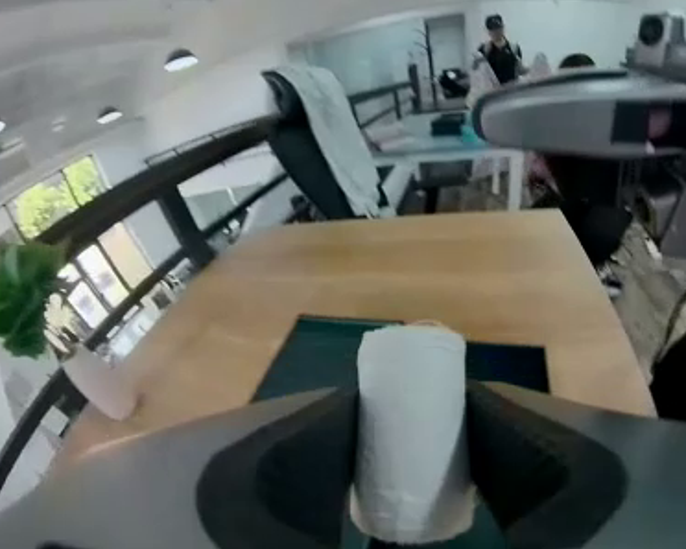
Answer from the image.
| the spot at (565, 297) distance from viewpoint | 12in |
| roll visible | True |
| est. distance the spot at (168, 413) to the spot at (554, 310) | 22in |
